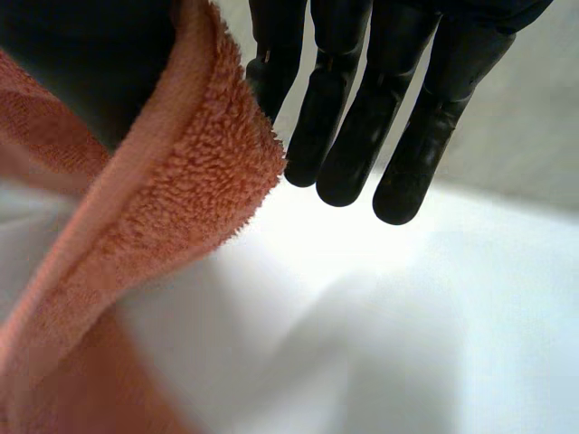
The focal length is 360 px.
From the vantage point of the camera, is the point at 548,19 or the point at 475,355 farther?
the point at 548,19

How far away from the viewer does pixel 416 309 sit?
0.900 ft

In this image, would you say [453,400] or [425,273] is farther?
[425,273]

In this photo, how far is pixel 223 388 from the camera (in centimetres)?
19.6

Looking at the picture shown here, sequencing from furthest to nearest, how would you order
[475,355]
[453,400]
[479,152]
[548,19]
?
[479,152] → [548,19] → [475,355] → [453,400]

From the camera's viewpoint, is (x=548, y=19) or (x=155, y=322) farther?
(x=548, y=19)

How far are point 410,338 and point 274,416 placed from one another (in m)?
0.112

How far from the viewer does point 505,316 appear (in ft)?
0.915

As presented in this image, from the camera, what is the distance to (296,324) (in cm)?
24.8

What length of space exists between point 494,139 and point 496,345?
37.7 centimetres

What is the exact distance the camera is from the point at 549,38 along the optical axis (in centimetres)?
45.6

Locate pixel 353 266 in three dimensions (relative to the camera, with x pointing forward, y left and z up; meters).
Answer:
(0.323, -0.061, -0.047)

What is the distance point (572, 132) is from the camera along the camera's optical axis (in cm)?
47.5

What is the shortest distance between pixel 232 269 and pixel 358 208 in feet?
0.700

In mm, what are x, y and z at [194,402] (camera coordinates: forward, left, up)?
(187, 49, -100)

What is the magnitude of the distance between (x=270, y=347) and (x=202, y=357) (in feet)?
0.139

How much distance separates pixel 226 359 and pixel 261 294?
0.067 meters

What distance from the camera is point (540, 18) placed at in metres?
0.454

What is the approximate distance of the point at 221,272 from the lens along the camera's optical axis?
294mm

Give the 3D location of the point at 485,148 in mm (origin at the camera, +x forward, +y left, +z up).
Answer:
(531, -298, 98)

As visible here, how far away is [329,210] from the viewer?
1.437 ft

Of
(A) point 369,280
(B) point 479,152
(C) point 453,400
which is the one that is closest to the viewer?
(C) point 453,400

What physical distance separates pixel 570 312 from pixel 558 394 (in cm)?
10.9
